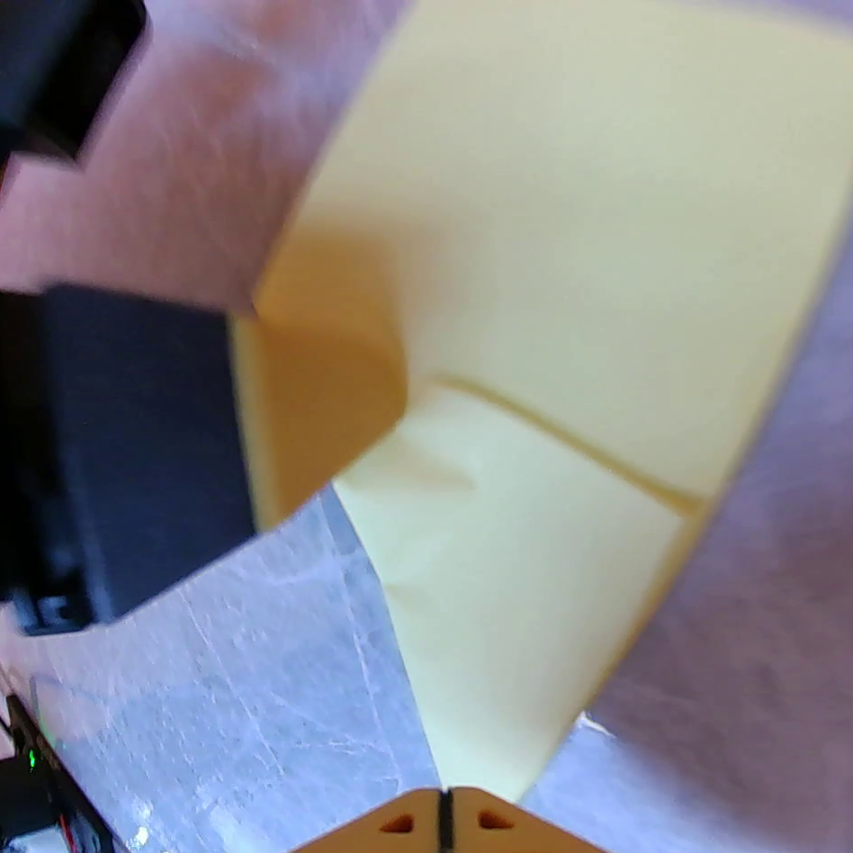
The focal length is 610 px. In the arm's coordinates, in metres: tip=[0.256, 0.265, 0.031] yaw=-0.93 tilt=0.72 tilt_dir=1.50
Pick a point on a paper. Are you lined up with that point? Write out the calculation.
Paper: pixel (615, 271)
Spot straight below the gripper: (532, 729)
Error right in the image ≈ 0.019 m
Error up in the image ≈ 0.088 m
Image right, in the arm's axes = (cos(yaw), sin(yaw)) = (cos(-0.93), sin(-0.93)) = (0.598, -0.802)
Image up, in the arm's axes = (-sin(yaw), cos(yaw)) = (0.802, 0.598)
Move = error right * image right + error up * image up = 0.019 * (0.598, -0.802) + 0.088 * (0.802, 0.598) = (0.082, 0.037) m
Goal = tip + move = (0.256, 0.265) + (0.082, 0.037) = (0.338, 0.302) m
Distance to move = sqrt(0.082^2 + 0.037^2) = 0.090 m
Lined up (within 0.02 m)? 0.090 >= 0.02, so no
